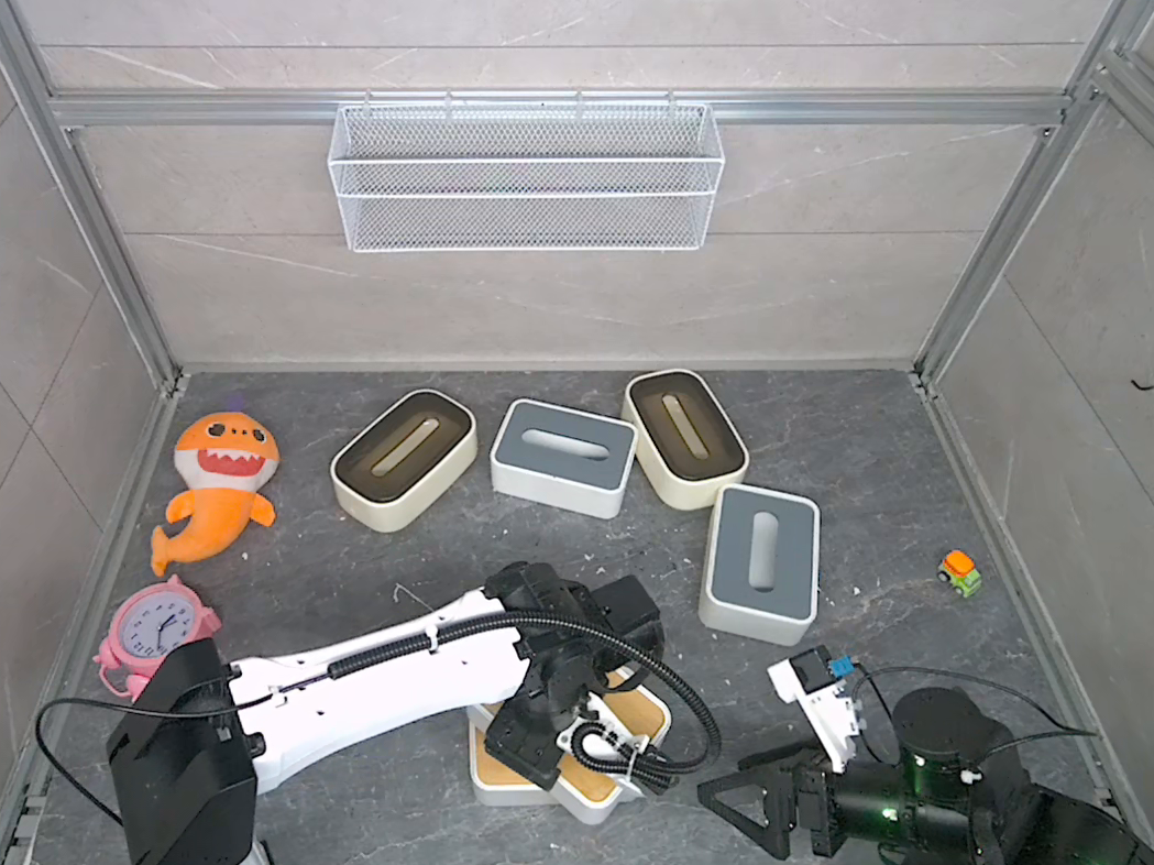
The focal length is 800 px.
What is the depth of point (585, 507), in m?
1.06
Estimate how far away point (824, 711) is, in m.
0.64
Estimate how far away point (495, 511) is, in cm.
106.8
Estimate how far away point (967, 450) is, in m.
1.20
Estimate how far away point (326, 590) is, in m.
0.99
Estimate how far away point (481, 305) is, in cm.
117.8
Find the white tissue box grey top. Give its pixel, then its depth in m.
(765, 553), 0.998 m
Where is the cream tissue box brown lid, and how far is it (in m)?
(690, 447), 1.060 m
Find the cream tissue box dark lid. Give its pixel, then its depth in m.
(388, 474), 1.025 m
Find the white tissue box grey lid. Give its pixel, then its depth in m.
(583, 458), 1.049 m
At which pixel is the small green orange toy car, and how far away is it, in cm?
(960, 570), 98.1 cm
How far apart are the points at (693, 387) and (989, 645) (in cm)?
47.5
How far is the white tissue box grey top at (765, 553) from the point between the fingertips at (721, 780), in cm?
37.0
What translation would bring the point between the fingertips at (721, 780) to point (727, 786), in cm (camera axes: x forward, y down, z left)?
-5.7, -2.0, 1.0
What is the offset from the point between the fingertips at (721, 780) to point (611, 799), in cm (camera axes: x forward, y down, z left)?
3.6, 3.2, 9.0
